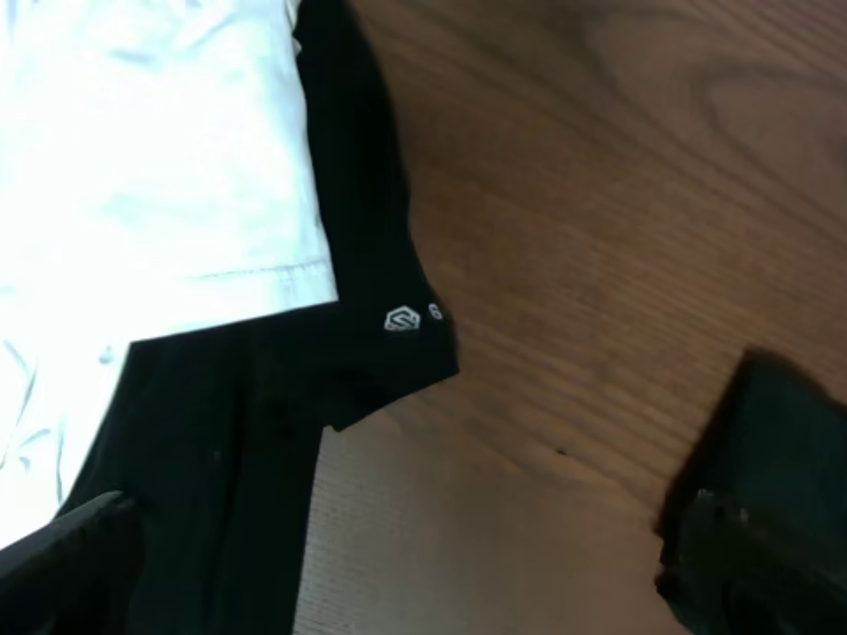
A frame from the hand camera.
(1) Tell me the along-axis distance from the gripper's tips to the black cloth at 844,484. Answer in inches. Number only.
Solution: 7.7
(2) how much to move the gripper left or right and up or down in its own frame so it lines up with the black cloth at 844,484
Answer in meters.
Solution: right: 0.261, down: 0.170
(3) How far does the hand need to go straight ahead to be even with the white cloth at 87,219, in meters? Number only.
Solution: 0.190
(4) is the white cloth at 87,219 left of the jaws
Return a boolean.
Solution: true
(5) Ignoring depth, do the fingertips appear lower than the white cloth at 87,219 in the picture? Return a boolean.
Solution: true
